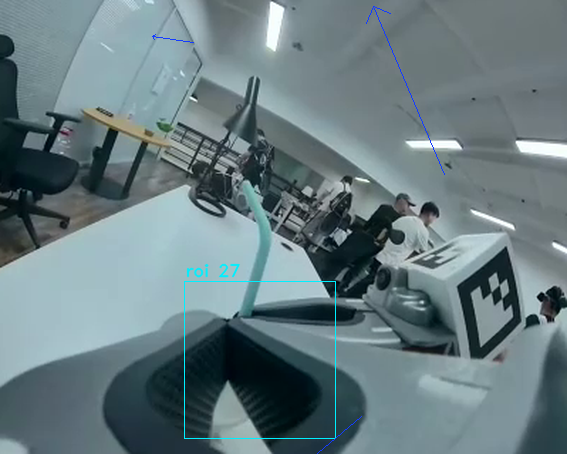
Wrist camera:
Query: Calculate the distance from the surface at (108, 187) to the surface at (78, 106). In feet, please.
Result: ~3.0 feet
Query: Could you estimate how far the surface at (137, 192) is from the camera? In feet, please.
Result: Its depth is about 7.0 feet.
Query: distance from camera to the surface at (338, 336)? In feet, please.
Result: It's 0.4 feet away.
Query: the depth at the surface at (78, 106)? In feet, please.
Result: It's about 4.1 feet away.
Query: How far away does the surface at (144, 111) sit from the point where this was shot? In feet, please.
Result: The surface at (144, 111) sits about 8.0 feet away.
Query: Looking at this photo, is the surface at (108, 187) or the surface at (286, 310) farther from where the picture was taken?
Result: It would be the surface at (108, 187).
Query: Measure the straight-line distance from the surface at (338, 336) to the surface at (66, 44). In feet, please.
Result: Around 7.5 feet.
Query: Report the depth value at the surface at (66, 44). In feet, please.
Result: Approximately 2.5 feet.
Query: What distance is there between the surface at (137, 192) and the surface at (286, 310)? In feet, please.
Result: Estimated: 8.7 feet.
